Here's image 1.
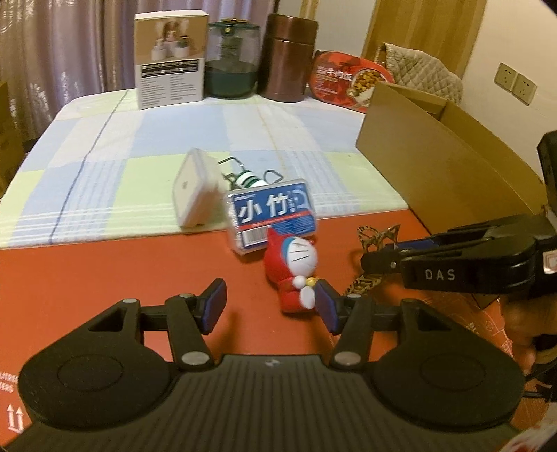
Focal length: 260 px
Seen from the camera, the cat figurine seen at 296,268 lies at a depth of 7.7 in.
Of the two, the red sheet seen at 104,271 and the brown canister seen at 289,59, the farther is the brown canister.
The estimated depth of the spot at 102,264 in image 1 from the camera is 8.1 in.
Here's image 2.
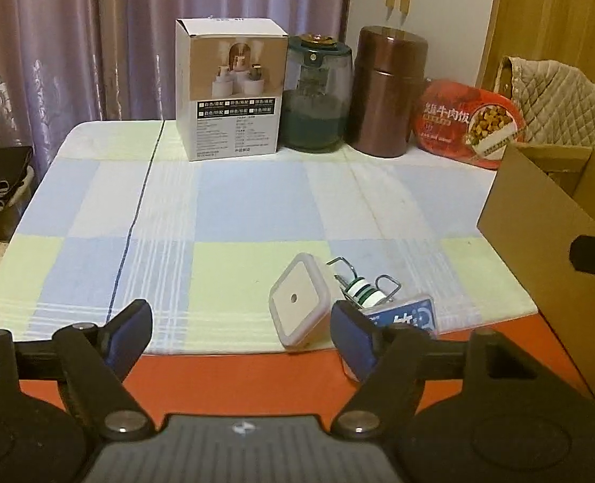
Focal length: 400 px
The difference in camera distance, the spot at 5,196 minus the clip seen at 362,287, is 29.4 in.
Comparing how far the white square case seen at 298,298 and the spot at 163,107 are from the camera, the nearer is the white square case seen at 298,298.
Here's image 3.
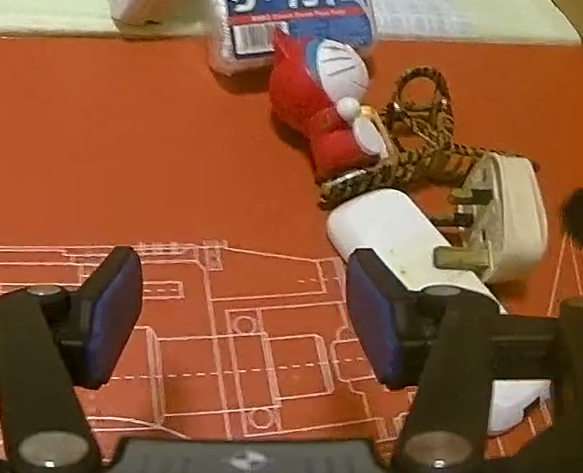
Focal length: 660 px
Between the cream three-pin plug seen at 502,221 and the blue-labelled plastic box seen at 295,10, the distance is 5.6 in.
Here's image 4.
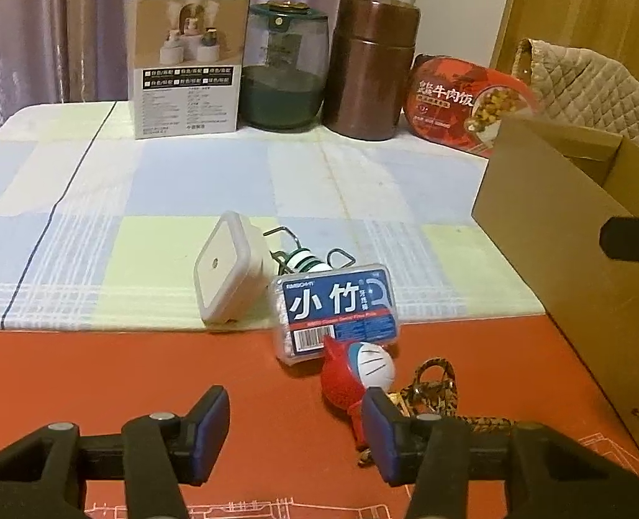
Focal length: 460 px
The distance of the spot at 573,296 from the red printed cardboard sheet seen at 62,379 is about 15.7 in.
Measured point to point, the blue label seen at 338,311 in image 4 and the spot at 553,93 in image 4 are 25.1 in apart.
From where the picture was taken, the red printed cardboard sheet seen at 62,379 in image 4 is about 10.2 in away.
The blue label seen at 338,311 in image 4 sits 11.8 in from the camera.
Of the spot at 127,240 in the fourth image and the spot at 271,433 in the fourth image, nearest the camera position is the spot at 271,433 in the fourth image.
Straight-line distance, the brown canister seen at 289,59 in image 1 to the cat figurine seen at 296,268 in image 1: 17.5 in.
